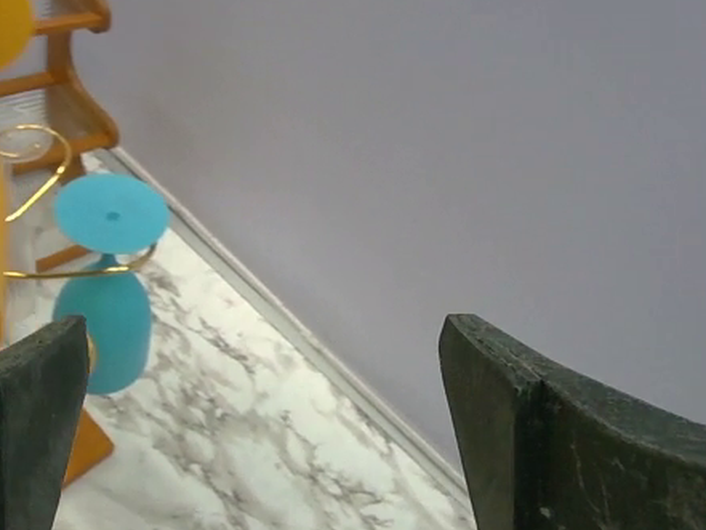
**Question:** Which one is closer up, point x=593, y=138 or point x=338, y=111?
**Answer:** Point x=593, y=138.

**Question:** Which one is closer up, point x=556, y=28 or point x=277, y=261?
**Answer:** Point x=556, y=28.

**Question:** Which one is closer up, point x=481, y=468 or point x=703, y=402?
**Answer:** Point x=481, y=468.

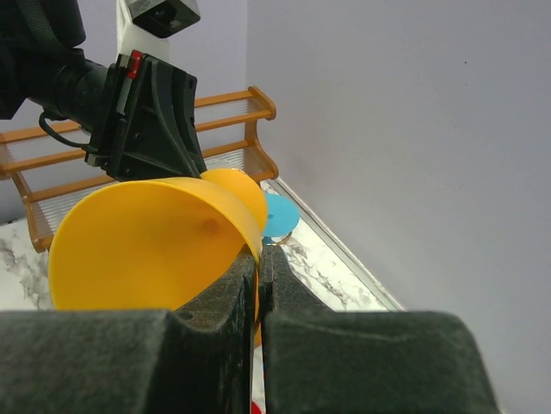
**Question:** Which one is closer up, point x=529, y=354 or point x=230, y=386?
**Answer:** Point x=230, y=386.

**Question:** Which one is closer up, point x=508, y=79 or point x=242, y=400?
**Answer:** Point x=242, y=400.

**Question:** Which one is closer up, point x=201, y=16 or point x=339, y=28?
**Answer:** Point x=339, y=28.

